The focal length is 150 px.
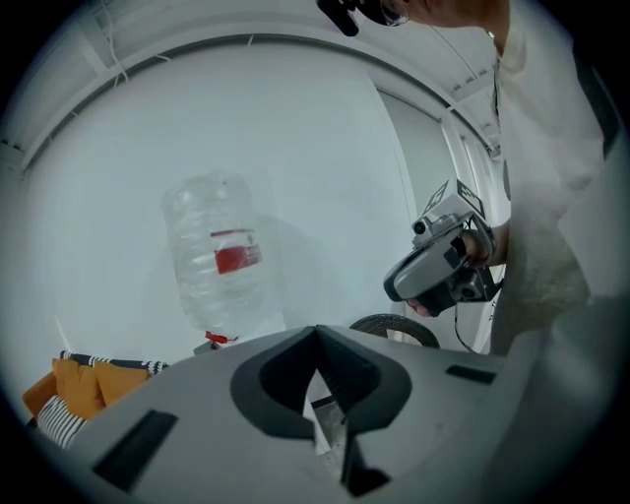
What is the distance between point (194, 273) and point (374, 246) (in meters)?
0.79

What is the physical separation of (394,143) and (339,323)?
1.23 m

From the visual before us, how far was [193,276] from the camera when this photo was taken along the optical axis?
295mm

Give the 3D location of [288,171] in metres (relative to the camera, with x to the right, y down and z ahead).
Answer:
(-0.116, -0.382, 0.638)

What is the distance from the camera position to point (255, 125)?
1.909 ft

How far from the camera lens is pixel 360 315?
2.533ft

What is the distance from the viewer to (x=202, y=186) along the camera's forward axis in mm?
287

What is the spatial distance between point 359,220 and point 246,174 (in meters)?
0.59

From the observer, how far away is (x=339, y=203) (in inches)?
27.99

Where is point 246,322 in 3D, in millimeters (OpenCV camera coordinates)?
(-191, 197, 379)

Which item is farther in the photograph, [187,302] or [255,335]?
[255,335]

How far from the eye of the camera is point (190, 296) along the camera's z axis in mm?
300

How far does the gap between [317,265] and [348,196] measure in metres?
0.39

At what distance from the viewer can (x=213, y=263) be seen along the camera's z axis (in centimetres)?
30.9

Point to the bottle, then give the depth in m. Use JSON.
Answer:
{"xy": [220, 256], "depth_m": 0.318}

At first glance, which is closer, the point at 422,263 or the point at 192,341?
the point at 422,263

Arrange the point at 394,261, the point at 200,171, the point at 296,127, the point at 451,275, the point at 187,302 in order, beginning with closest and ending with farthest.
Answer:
the point at 451,275, the point at 187,302, the point at 200,171, the point at 296,127, the point at 394,261

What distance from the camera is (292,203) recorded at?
0.65 meters
